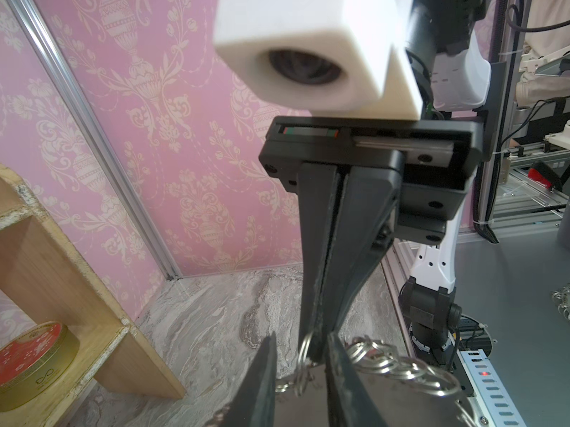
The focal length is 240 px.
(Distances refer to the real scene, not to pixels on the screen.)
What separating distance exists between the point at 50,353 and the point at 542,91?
38.91 inches

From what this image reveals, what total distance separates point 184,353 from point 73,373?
267 mm

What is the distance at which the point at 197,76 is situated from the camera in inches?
23.51

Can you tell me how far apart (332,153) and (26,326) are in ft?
2.315

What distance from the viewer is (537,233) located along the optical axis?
0.592 m

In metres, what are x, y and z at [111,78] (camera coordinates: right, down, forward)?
(-0.431, -0.316, 0.626)

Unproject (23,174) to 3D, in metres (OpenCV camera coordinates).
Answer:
(-0.553, -0.077, 0.548)

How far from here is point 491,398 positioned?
1.195 feet

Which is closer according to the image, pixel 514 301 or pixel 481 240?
pixel 514 301

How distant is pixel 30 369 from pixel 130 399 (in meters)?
0.273

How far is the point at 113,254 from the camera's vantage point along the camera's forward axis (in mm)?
721

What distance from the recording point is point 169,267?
34.56 inches

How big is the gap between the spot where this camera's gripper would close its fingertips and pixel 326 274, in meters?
0.029

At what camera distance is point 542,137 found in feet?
3.053

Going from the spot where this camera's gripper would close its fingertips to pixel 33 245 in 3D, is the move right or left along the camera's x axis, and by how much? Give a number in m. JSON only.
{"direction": "left", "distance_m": 0.341}

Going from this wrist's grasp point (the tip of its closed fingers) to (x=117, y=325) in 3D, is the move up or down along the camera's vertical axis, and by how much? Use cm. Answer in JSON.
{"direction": "down", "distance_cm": 11.9}

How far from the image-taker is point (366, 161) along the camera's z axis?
0.103 meters

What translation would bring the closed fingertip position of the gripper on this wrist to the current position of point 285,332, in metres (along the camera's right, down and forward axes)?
(-0.002, 0.212, 0.472)

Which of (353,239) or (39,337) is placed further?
(39,337)

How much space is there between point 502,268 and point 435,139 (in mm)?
652

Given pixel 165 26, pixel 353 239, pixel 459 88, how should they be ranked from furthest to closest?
1. pixel 165 26
2. pixel 459 88
3. pixel 353 239

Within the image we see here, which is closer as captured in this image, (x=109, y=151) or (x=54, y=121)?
(x=54, y=121)

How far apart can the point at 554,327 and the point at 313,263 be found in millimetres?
606

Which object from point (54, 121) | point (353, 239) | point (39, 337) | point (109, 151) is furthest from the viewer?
point (109, 151)

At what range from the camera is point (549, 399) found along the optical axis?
0.344 metres

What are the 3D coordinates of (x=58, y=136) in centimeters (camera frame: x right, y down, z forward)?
(-54.4, -17.4, 61.4)

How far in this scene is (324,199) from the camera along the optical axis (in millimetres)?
106
